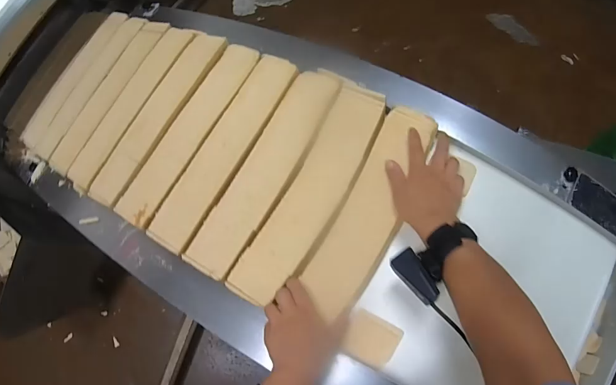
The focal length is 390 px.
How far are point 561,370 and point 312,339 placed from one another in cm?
30.8

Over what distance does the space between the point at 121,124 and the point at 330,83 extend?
403 millimetres

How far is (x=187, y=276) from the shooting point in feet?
1.97

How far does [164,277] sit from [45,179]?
43.4 centimetres

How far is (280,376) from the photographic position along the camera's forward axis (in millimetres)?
426

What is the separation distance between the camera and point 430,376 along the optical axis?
0.49m

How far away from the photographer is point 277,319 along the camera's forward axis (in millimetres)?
487

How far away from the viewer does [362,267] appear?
1.683 ft

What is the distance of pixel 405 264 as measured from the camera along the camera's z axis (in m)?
0.45

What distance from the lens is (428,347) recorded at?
1.657 ft

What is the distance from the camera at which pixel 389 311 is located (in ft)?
1.75

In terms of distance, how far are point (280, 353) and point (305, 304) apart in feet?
0.26

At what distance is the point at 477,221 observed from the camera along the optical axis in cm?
56.8

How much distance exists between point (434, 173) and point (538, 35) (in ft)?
7.68

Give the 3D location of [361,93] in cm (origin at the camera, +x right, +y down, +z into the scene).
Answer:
(8.4, -16.2, 61.2)

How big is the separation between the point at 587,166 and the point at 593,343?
60.1 centimetres

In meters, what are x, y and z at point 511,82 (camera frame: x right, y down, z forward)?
(1.113, -0.662, 1.906)

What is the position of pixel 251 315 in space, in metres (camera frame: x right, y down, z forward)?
(-0.087, 0.184, 0.559)
